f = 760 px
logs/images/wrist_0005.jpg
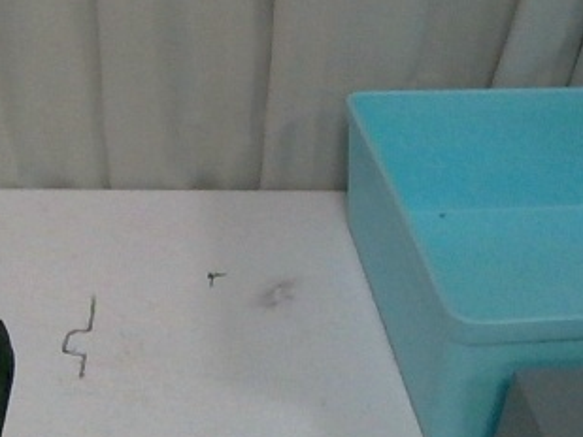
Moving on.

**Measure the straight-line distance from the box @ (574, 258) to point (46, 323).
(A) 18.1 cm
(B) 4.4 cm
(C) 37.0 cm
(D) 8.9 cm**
C

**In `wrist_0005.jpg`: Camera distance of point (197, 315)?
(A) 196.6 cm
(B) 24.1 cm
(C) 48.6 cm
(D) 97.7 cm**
C

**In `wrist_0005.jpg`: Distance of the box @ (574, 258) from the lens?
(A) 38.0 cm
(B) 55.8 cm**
B

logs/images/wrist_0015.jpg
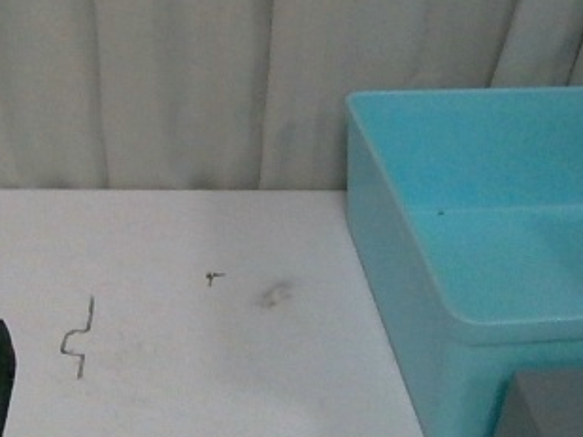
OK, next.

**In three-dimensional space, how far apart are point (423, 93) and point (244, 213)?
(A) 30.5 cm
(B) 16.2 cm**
B

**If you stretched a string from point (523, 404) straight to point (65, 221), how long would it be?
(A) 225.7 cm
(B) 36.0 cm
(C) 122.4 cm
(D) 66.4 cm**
B

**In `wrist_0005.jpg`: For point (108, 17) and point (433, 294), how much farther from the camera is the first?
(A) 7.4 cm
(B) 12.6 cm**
B

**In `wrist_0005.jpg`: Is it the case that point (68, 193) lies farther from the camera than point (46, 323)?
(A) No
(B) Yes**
B

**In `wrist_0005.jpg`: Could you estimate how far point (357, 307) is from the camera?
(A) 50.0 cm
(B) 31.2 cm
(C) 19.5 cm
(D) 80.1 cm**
A

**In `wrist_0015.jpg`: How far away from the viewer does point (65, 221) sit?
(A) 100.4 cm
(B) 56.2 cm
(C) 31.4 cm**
B

